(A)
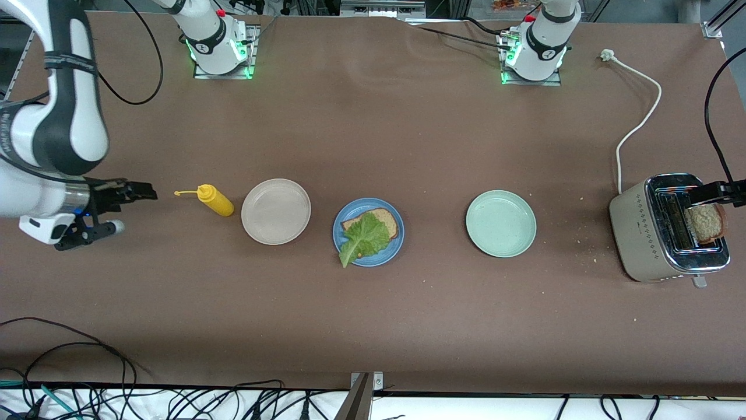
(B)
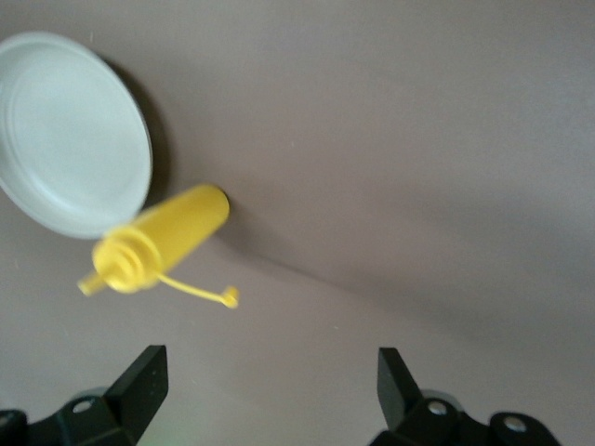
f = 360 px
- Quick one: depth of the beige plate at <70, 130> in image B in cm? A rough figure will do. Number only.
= 37
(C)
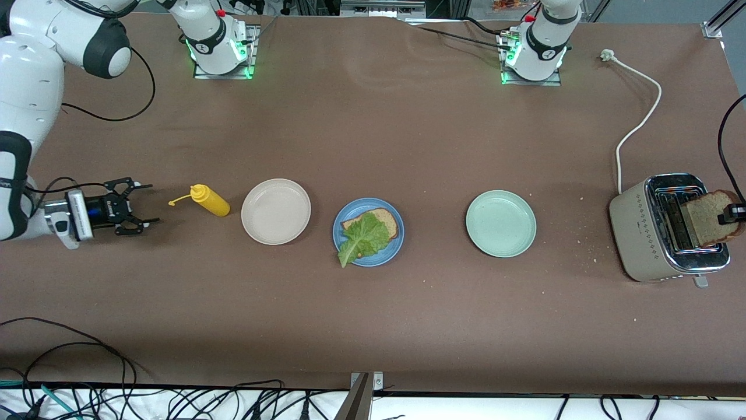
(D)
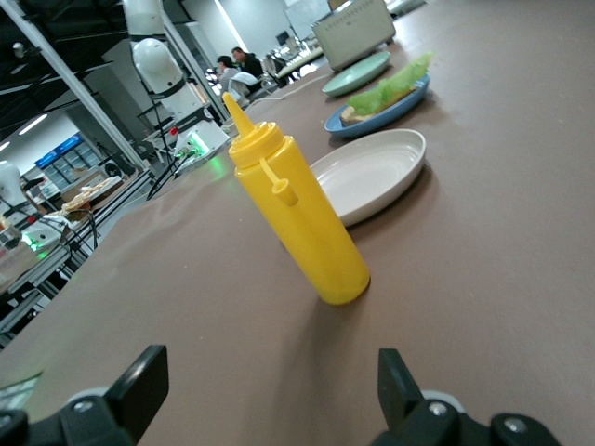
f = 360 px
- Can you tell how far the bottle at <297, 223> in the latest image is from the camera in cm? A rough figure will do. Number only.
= 26
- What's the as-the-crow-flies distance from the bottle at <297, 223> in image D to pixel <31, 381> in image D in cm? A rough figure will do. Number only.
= 48
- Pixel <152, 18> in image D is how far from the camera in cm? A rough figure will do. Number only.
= 108
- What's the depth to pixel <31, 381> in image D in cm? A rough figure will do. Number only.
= 49
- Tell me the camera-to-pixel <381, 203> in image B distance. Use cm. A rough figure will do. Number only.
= 35
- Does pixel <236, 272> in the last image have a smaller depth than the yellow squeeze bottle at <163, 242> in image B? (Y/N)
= N
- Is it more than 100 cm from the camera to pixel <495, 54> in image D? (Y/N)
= N
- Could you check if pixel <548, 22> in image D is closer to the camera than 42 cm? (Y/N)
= N
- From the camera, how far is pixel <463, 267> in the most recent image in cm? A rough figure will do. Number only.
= 26
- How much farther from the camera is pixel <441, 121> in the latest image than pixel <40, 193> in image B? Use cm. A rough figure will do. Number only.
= 8
